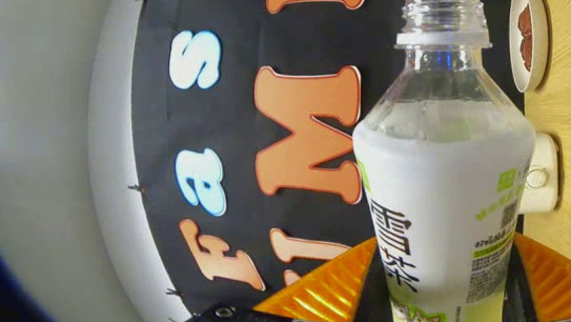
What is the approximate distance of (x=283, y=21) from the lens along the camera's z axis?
2.709ft

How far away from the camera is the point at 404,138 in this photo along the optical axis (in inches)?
3.33

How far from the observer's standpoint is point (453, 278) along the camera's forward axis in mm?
99

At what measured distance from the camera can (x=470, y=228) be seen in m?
0.087

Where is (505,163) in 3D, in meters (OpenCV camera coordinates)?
(0.055, 0.003, 0.076)

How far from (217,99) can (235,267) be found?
60.0 centimetres

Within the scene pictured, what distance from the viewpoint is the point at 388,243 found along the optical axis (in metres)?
0.108

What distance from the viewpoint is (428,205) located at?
0.284ft

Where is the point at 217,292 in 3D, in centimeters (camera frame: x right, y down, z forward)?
(-32.1, 56.8, 122.8)

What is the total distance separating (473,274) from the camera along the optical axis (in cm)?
9.7

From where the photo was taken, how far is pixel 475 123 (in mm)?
77

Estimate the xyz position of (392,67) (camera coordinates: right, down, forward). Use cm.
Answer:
(22.8, -23.2, 69.5)

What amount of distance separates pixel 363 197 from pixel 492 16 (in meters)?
0.553

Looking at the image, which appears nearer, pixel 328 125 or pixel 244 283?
pixel 328 125

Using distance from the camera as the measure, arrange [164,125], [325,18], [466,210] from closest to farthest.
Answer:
[466,210] → [325,18] → [164,125]

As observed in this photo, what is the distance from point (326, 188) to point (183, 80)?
1.983 feet

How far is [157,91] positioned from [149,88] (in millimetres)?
59

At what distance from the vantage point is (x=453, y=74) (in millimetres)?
84

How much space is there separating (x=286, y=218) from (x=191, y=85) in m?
0.524

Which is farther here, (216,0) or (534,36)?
(216,0)

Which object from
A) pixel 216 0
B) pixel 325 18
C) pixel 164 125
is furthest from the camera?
pixel 164 125

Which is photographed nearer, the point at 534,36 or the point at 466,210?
the point at 466,210

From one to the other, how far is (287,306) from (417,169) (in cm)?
7.0
